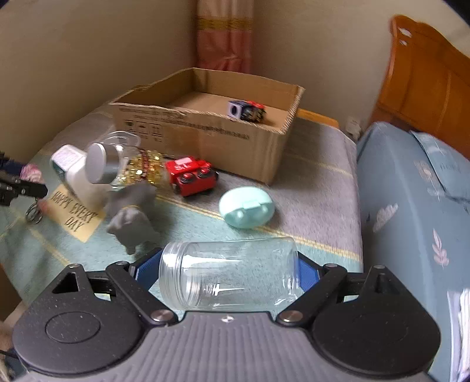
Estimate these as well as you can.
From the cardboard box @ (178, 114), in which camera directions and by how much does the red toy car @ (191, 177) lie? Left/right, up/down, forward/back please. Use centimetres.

Right 1.9 cm / down 7.6 cm / back 0.5 cm.

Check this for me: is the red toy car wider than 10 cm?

No.

